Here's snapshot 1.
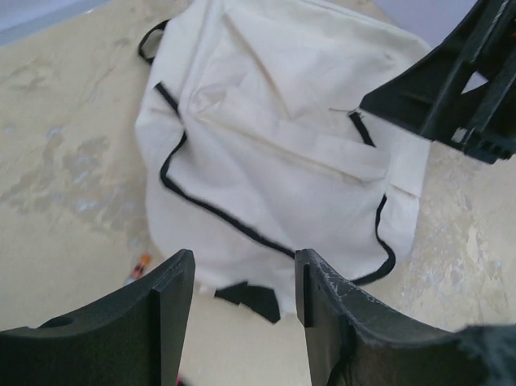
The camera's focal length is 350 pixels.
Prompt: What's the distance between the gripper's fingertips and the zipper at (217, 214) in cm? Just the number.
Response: 23.5

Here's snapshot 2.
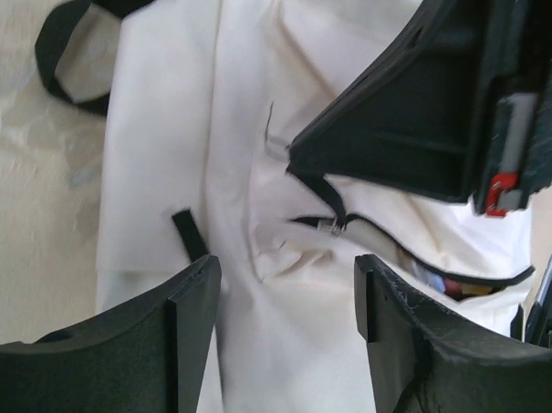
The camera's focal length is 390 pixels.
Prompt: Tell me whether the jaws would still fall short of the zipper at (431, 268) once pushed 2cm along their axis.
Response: Yes.

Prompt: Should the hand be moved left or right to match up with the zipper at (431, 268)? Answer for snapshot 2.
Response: right

